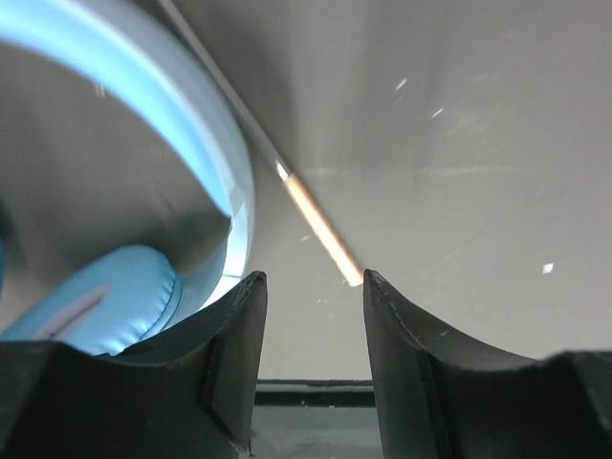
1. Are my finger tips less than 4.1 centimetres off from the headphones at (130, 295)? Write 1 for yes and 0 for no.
0
